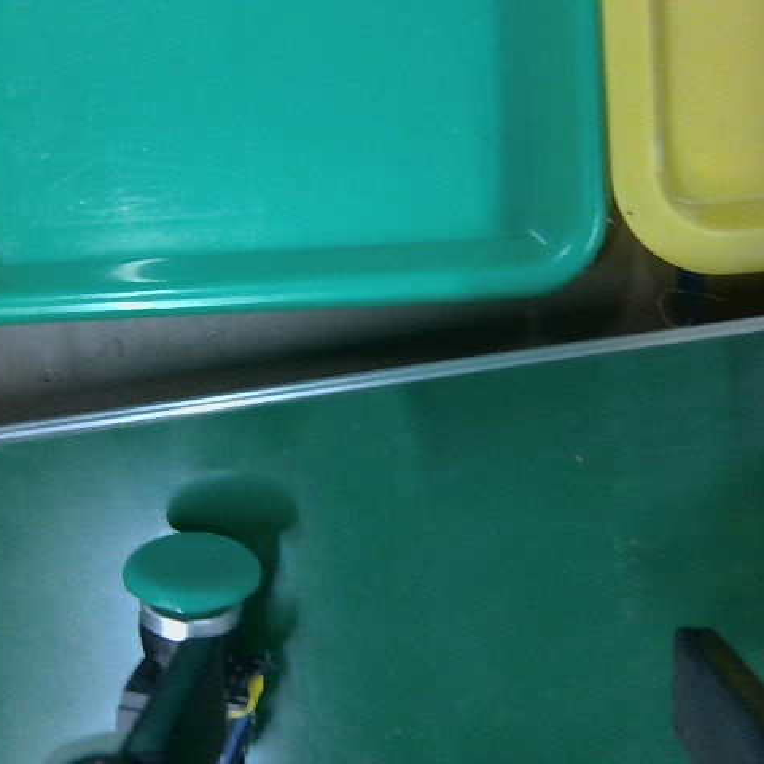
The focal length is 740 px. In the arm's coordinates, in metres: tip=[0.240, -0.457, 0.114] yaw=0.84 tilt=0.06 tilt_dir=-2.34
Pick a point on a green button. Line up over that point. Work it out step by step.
Green button: pixel (188, 576)
Spot straight below the gripper: (441, 568)
Offset right in the image ≈ -0.071 m
Offset up in the image ≈ 0.000 m
Image right, in the arm's axes = (cos(yaw), sin(yaw)) = (cos(0.84), sin(0.84)) = (0.667, 0.745)
Image up, in the arm's axes = (-sin(yaw), cos(yaw)) = (-0.745, 0.667)
Move = offset right · image right + offset up · image up = -0.071 · (0.667, 0.745) + 0.000 · (-0.745, 0.667) = (-0.047, -0.053) m
Target = tip + move = (0.240, -0.457) + (-0.047, -0.053) = (0.193, -0.510) m
Length of the move = √((-0.047)² + (-0.053)²) = 0.071 m
Lined up already (within 0.02 m)? 0.071 ≥ 0.02, so no
